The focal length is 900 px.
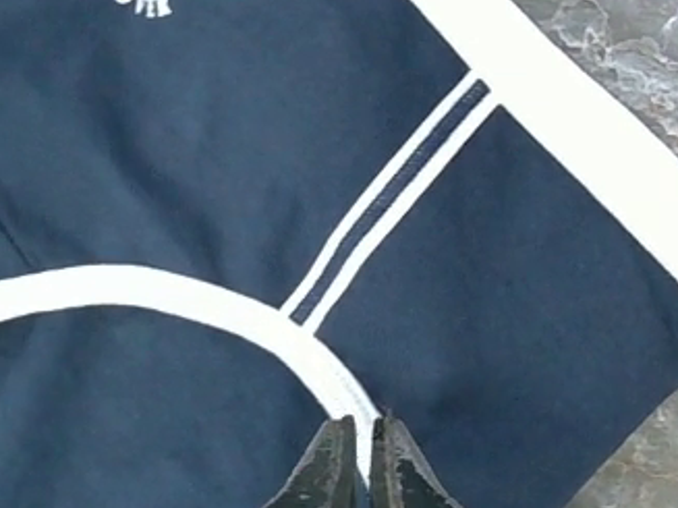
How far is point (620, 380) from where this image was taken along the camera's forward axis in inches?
7.17

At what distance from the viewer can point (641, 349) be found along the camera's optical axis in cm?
18.2

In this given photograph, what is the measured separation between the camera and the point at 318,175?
0.197m

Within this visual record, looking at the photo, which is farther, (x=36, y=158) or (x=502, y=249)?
(x=36, y=158)

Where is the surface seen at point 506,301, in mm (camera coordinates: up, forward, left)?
(-10, 186, -35)

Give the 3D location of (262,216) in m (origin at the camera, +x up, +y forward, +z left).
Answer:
(0.008, 0.200, 0.017)

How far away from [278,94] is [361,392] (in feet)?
0.221

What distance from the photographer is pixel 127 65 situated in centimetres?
20.6

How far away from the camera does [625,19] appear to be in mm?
187

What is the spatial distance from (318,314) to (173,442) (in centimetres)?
4.5

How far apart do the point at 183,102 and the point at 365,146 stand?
0.043 m

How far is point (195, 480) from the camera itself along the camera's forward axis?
0.661ft

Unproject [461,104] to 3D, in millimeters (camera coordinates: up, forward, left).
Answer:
(31, 190, -26)

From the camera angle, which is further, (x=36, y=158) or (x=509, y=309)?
(x=36, y=158)

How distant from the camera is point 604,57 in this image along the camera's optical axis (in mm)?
188

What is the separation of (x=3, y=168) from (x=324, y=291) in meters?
0.080

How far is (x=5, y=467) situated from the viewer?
0.210m

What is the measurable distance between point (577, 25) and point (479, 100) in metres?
0.025

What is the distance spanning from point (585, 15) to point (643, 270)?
0.054m

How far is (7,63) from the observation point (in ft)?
0.691
